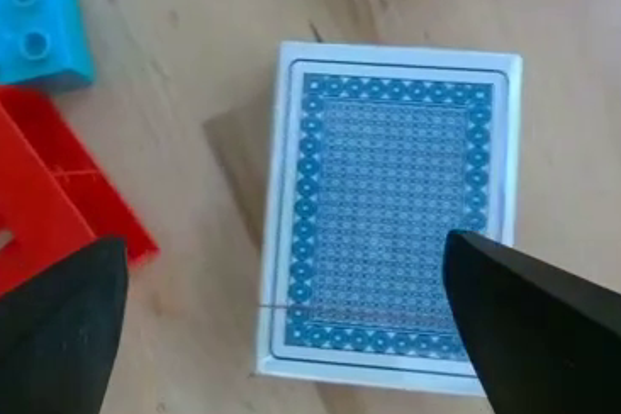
The breadth of the blue-backed card deck @ column 391, row 207 is about 0.066m.
Along the camera's viewing axis, the blue-backed card deck @ column 391, row 207 is 0.147m out.
